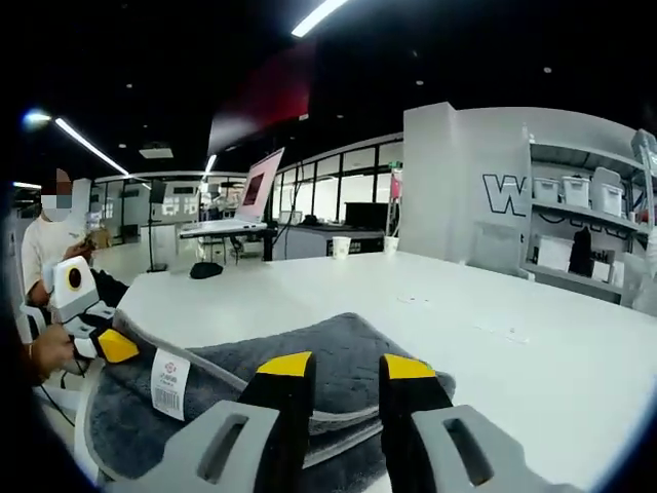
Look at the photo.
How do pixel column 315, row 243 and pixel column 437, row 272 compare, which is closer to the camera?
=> Pixel column 437, row 272.
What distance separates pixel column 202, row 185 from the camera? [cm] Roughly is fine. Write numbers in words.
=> Four hundred eighty-five centimetres.
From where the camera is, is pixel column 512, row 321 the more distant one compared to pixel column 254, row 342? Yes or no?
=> Yes.
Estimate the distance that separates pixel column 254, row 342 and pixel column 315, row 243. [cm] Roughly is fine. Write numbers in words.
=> Two hundred twenty centimetres.
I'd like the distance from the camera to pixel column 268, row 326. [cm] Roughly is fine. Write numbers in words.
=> Thirty-one centimetres.
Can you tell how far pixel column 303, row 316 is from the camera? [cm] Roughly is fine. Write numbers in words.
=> Thirty-five centimetres.
